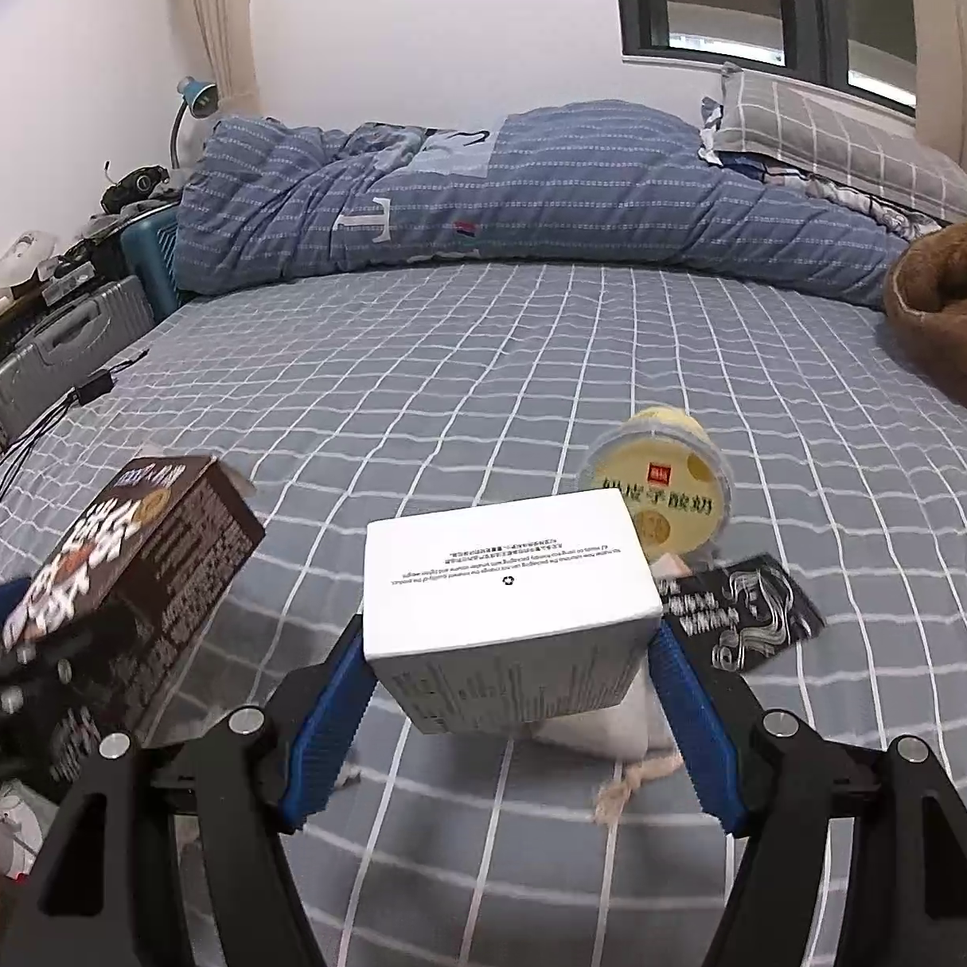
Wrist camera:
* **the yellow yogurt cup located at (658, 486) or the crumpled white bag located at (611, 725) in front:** The crumpled white bag.
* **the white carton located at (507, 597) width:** 67mm.
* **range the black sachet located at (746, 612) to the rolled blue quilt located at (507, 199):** 736mm.
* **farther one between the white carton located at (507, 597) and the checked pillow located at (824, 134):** The checked pillow.
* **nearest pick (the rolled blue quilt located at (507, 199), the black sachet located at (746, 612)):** The black sachet.
